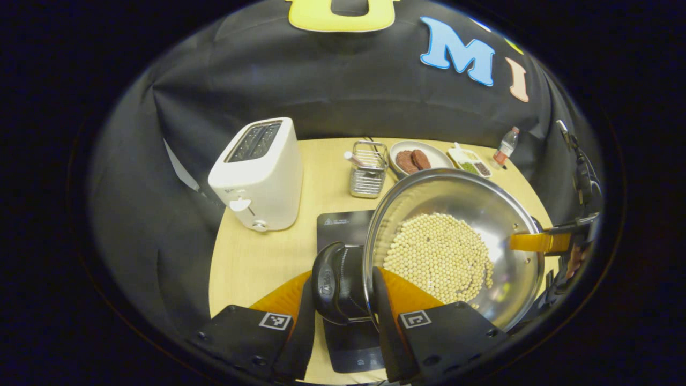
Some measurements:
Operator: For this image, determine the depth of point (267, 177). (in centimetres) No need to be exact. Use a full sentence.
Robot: The estimated depth of point (267, 177) from the camera is 22 centimetres.
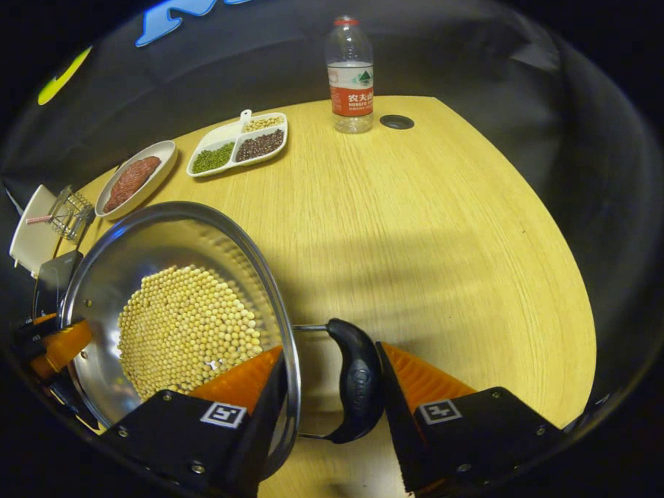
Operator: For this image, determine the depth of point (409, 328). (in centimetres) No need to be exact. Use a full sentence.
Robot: The estimated depth of point (409, 328) from the camera is 16 centimetres.
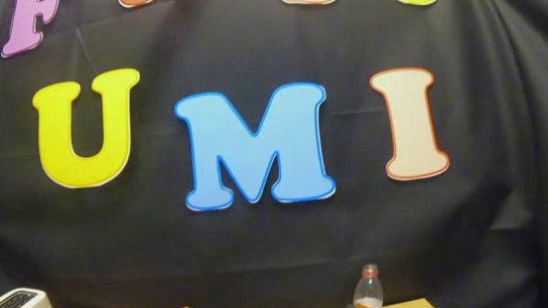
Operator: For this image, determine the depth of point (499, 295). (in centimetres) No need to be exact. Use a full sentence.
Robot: The estimated depth of point (499, 295) from the camera is 64 centimetres.
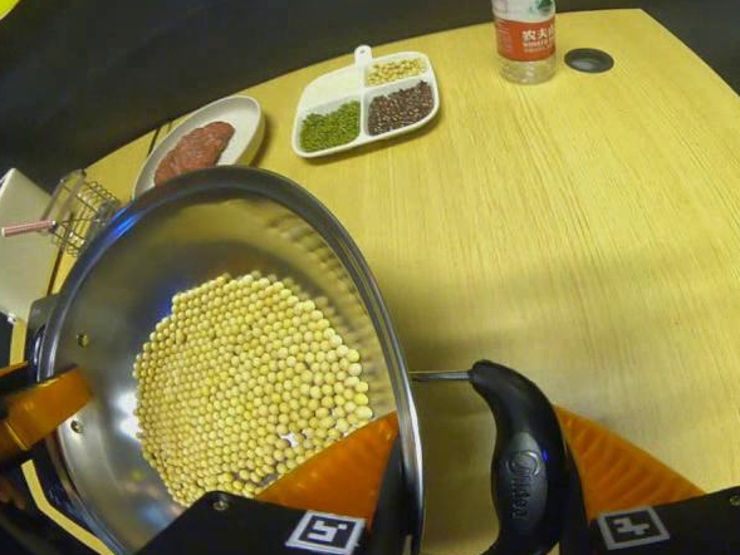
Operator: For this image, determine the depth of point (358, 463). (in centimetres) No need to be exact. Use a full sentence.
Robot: The estimated depth of point (358, 463) from the camera is 11 centimetres.
